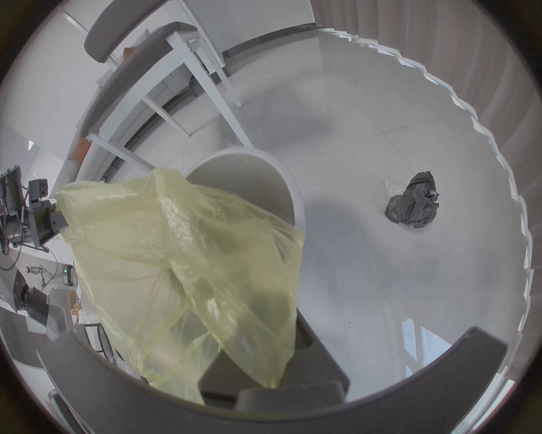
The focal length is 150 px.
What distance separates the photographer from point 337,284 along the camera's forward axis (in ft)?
1.037

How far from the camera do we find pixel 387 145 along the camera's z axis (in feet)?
1.162

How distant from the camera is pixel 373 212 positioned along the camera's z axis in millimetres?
330

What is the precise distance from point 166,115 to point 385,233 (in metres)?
1.019

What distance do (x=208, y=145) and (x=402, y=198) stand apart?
0.738 m

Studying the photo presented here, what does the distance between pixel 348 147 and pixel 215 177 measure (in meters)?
0.406

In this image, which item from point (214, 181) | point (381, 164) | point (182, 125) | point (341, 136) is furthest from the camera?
point (182, 125)

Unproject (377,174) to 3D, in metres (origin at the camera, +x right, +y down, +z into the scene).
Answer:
(0.299, -0.122, 0.348)

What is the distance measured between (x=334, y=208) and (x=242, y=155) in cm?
27.8

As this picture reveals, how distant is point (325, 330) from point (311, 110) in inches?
28.36

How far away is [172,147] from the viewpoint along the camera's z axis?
73.9 cm

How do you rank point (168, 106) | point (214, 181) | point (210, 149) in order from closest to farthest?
point (214, 181)
point (210, 149)
point (168, 106)

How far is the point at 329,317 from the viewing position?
0.299 metres

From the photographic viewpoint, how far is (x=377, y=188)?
34.0cm

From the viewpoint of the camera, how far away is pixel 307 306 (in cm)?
32.2

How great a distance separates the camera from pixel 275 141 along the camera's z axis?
484 mm

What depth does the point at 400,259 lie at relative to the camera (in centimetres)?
28.0

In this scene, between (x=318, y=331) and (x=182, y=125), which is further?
(x=182, y=125)

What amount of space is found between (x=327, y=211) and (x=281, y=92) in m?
0.625

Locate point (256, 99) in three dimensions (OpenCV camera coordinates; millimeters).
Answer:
(-74, -591, 605)

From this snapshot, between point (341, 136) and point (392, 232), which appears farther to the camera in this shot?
point (341, 136)

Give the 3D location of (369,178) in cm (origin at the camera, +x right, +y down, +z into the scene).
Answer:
(27.4, -10.9, 35.3)

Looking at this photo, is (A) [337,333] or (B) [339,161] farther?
(B) [339,161]
